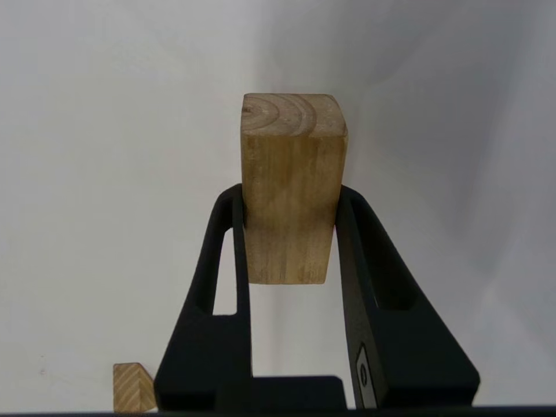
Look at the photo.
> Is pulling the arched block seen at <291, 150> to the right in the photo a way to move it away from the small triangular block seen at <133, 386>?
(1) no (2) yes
2
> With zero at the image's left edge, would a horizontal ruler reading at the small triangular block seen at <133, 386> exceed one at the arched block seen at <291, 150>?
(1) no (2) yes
1
